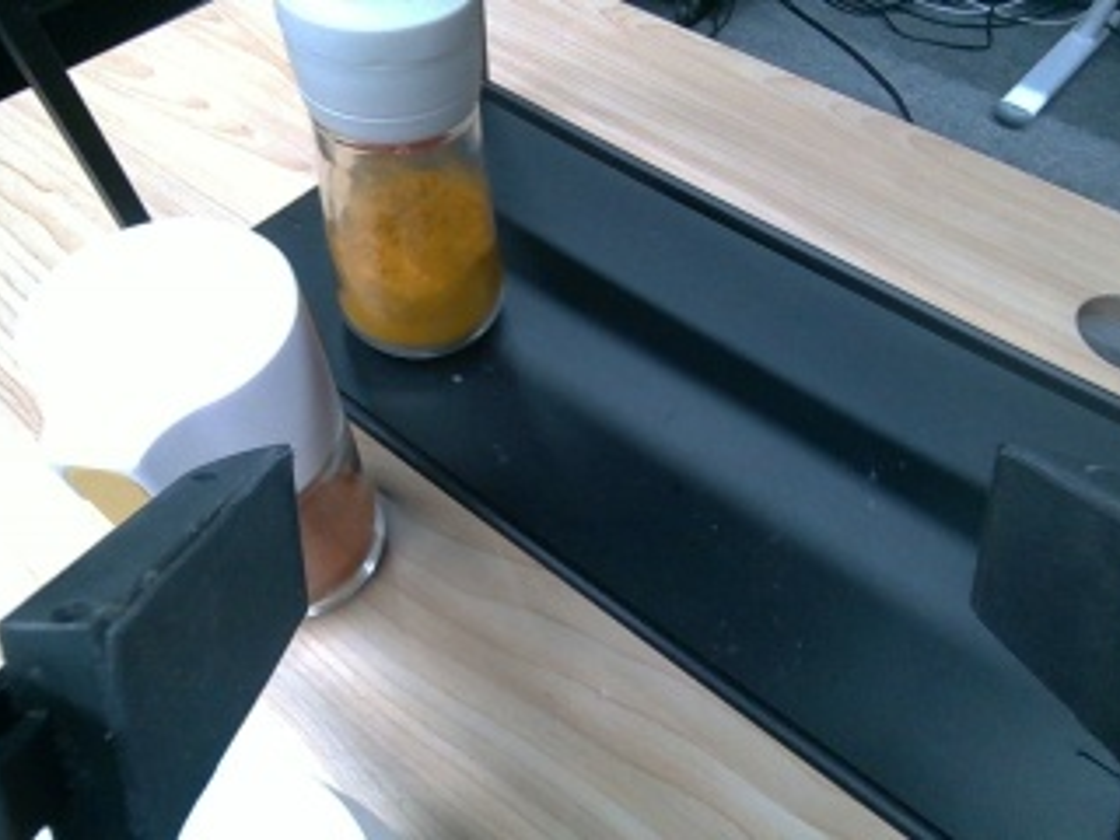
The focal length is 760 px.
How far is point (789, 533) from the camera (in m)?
0.27
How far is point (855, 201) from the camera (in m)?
0.39
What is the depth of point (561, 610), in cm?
26.6
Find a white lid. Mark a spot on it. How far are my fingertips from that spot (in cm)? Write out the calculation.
Where the fingertips would meet: pixel (622, 464), depth ≈ 11.2 cm
White lid: pixel (386, 54), depth ≈ 20.1 cm
Ahead = object depth − fingertip depth = 20.1 − 11.2 = 8.9 cm
Right of the fingertips ≈ -5.5 cm
Down from the fingertips ≈ -10.3 cm
Distance = √(ahead² + right² + down²) = √(8.9² + (-5.5)² + (-10.3)²) = 14.7 cm
